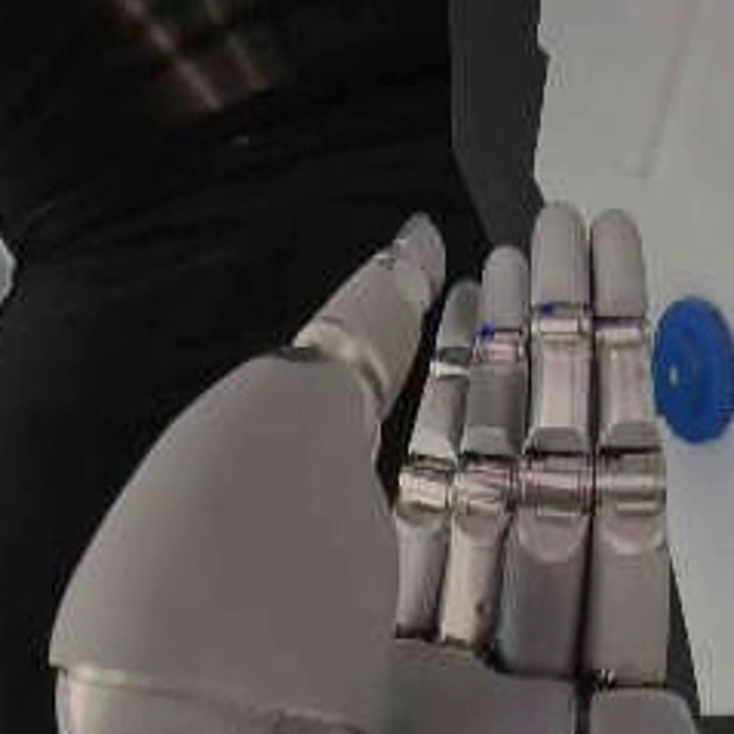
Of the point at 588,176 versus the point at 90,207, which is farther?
the point at 90,207

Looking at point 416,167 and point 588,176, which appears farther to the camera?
point 416,167

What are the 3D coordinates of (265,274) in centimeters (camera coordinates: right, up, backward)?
(-25.3, 18.7, -102.8)

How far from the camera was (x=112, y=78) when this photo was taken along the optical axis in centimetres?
95.7

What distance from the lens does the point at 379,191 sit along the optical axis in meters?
1.083

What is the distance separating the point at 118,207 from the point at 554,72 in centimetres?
139.1

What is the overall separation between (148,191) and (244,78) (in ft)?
1.510

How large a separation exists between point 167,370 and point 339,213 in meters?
0.541

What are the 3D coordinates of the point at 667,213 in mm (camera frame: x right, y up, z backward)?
(164, 69, -191)

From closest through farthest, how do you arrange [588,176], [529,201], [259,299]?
[588,176] → [529,201] → [259,299]

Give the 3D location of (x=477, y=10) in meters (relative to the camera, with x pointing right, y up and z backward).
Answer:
(0.128, 0.329, -0.412)

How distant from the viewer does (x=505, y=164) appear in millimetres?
462

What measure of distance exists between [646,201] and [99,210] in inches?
60.31

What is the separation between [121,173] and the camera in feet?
3.801

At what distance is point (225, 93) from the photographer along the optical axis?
102.5 cm

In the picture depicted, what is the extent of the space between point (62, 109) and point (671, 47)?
144.9 cm

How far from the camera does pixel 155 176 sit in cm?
117.8

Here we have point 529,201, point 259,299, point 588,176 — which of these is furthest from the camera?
point 259,299

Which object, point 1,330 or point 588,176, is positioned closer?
point 588,176

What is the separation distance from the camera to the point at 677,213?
18.2 cm

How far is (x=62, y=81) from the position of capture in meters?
0.934

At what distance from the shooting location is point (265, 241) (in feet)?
3.535

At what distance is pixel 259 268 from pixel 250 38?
486mm
